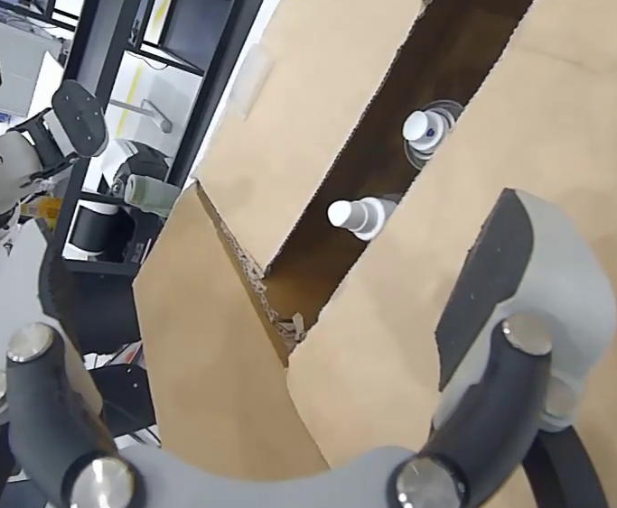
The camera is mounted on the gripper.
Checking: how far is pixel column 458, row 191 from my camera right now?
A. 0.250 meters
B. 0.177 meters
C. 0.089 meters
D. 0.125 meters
B

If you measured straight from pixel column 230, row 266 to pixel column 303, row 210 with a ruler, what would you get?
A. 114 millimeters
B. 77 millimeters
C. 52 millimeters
B

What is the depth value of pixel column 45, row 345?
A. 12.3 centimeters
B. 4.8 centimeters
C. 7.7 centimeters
C

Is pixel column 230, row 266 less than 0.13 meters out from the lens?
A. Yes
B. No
B

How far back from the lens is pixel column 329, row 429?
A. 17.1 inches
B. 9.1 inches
B

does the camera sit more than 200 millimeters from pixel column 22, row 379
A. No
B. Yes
A

